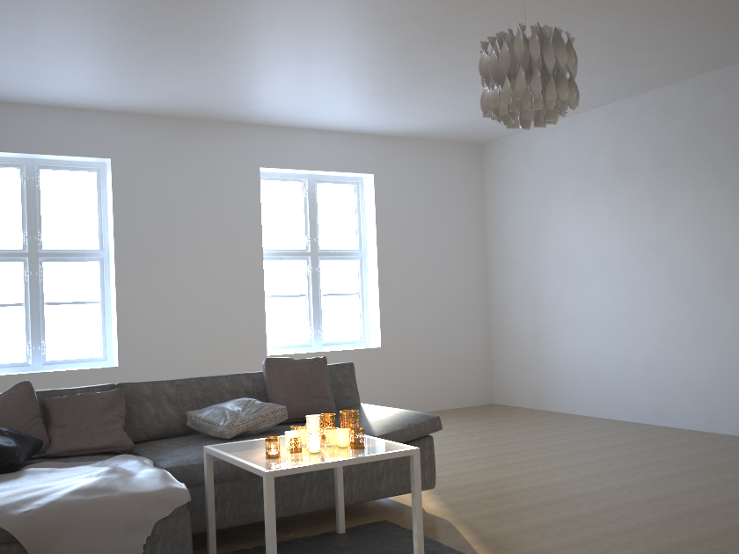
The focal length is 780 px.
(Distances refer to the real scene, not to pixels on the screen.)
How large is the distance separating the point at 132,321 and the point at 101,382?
0.55 meters

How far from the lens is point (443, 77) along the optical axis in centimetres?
589

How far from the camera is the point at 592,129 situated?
23.1ft

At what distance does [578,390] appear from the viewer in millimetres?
7245

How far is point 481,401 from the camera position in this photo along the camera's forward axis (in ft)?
27.1

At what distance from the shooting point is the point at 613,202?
685 centimetres

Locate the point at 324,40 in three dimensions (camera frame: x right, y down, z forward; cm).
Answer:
(-29, -150, 496)

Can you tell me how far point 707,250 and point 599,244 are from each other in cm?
112

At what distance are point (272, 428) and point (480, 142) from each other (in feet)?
16.2

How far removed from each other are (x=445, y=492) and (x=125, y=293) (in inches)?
131

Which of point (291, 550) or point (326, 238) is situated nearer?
point (291, 550)

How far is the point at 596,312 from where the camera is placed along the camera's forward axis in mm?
7044

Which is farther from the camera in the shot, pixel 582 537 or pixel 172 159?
pixel 172 159

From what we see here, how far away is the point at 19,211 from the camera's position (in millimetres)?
6327

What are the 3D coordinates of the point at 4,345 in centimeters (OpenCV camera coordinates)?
(-289, 54, 622)

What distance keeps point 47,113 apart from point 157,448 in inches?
138

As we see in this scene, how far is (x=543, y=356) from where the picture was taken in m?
7.65

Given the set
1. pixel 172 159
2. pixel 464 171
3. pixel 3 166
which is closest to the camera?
pixel 3 166

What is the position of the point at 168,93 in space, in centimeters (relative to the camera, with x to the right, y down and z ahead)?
(-154, -140, 602)

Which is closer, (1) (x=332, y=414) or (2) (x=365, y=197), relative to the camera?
(1) (x=332, y=414)

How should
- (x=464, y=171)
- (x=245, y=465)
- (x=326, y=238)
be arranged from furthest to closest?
(x=464, y=171) > (x=326, y=238) > (x=245, y=465)

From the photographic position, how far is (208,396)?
440 centimetres

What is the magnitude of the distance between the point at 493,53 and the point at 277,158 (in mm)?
4652
